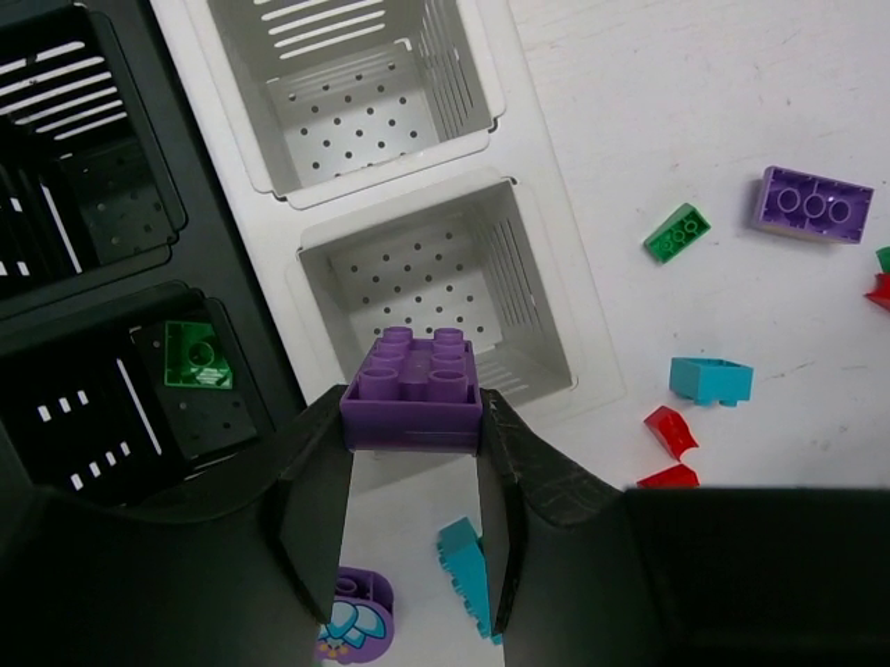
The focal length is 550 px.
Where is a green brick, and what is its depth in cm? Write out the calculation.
Pixel: (684, 225)
Opposite edges: (653, 253), (699, 214)
Size in the image = sqrt((699 - 653)^2 + (253 - 214)^2) = 60 px
Actual size ≈ 3.3 cm
Depth = focal length * actual size / size in the image = 550 * 3.3 / 60 = 30.2 cm
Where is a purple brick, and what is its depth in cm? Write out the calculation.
Pixel: (798, 204)
Opposite edges: (806, 237), (820, 176)
Size in the image = sqrt((820 - 806)^2 + (237 - 176)^2) = 63 px
Actual size ≈ 3.5 cm
Depth = focal length * actual size / size in the image = 550 * 3.5 / 63 = 30.6 cm
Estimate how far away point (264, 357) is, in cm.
18.2
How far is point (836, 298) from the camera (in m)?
0.335
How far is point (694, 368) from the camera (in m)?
0.307
